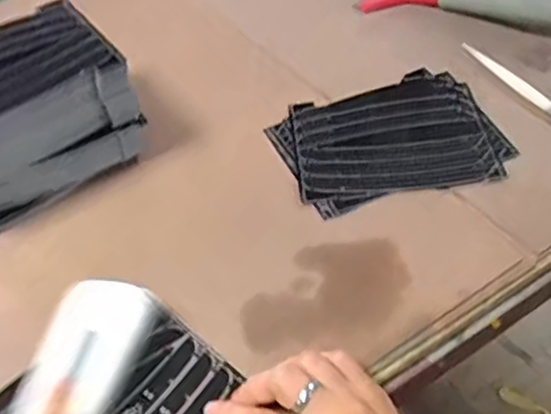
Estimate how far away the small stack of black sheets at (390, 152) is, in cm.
53.9
